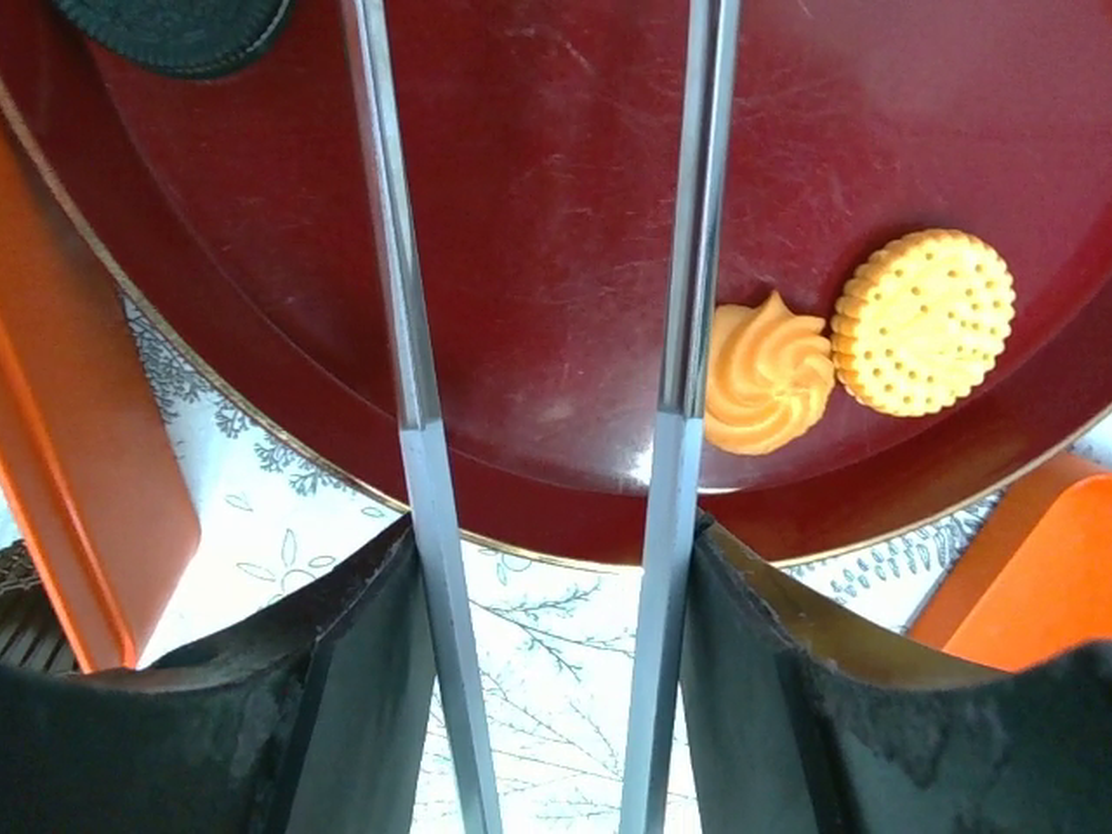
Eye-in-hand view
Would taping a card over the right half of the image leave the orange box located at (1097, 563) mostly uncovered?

no

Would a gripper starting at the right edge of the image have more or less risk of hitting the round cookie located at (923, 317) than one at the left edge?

more

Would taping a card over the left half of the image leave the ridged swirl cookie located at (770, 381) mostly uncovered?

yes

